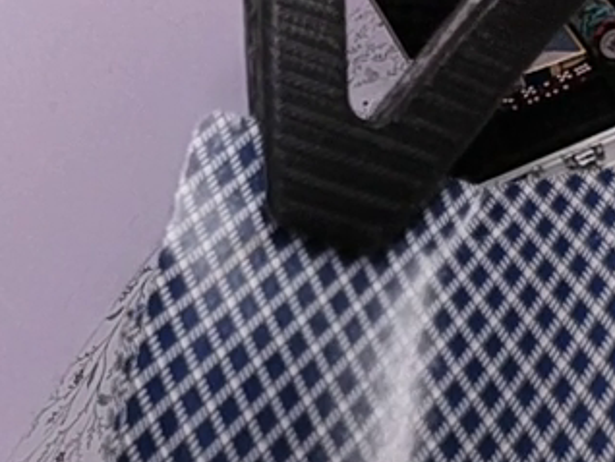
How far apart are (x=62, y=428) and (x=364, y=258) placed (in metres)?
0.590

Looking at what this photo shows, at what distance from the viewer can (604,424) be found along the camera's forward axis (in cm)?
6.4

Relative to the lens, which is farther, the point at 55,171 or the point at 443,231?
the point at 55,171

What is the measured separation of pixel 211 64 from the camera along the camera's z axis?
2.382 feet

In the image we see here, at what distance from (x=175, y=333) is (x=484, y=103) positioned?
46 millimetres

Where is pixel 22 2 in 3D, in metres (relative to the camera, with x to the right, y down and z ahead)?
(-0.277, -0.220, 0.572)

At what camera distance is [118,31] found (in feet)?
2.121

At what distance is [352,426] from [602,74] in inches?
19.19

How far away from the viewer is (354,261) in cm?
7.6

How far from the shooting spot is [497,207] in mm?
79

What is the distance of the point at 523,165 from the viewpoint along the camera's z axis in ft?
1.418

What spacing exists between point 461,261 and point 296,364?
0.023m

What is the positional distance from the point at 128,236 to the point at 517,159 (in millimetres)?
414

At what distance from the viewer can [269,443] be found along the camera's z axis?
0.067 meters

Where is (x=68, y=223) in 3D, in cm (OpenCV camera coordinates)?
(-24.0, -0.9, 63.5)

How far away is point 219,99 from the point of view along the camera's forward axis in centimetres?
74.0

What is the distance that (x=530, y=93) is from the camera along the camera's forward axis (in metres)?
0.502

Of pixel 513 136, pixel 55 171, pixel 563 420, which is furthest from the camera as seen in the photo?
pixel 55 171

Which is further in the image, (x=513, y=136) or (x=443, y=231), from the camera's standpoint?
(x=513, y=136)

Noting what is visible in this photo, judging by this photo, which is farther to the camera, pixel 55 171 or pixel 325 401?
pixel 55 171

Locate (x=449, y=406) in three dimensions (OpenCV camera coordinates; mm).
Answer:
(15, 19, 67)

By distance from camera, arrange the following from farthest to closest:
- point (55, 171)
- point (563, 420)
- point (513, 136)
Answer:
point (55, 171), point (513, 136), point (563, 420)

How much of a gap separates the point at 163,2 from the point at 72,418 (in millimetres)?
435
